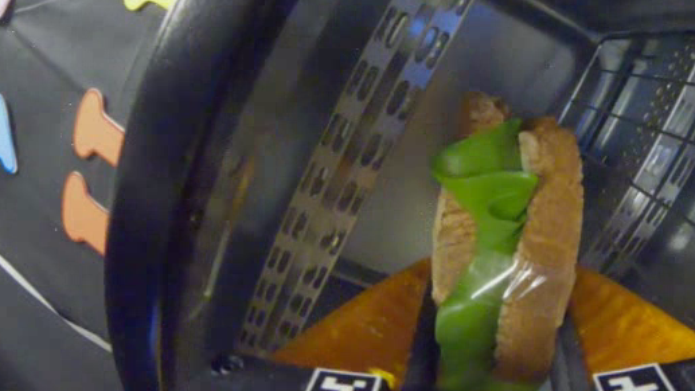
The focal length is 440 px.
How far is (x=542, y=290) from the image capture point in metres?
0.090

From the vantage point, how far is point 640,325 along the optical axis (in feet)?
0.257

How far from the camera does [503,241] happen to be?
0.096 metres

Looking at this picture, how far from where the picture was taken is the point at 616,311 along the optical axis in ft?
0.288

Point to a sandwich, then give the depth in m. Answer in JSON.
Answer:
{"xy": [503, 242], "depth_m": 0.096}

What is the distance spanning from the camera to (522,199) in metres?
0.095

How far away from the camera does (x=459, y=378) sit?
9.9 cm

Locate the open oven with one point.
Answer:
(684,0)

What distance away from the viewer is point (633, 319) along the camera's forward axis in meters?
0.082
